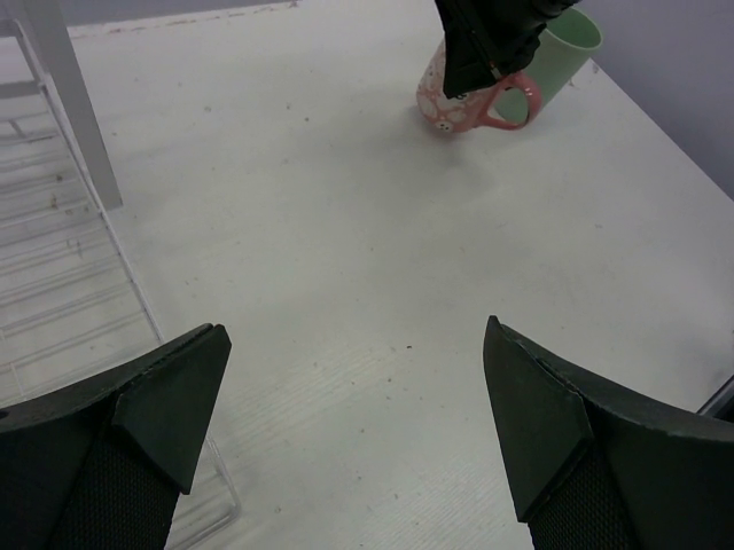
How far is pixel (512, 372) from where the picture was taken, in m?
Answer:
About 0.117 m.
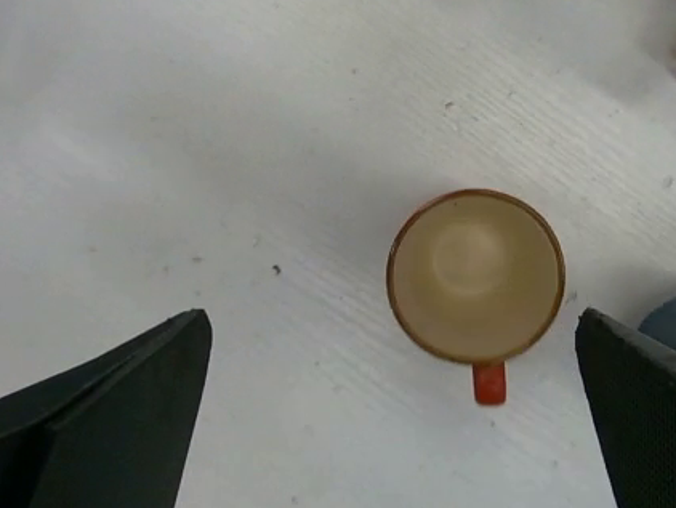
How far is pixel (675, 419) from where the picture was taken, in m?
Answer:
About 0.092 m.
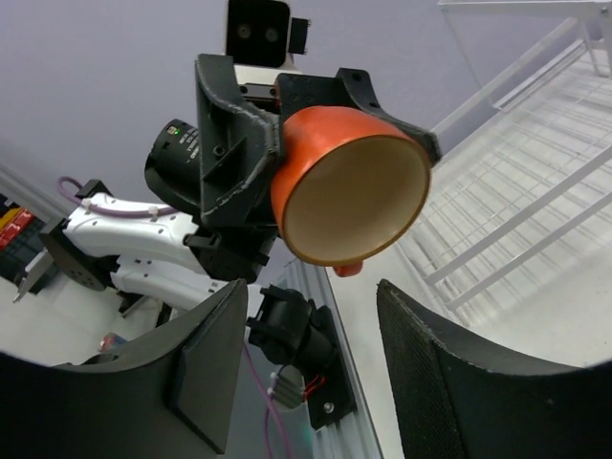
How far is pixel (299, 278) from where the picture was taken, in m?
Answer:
About 0.762 m.
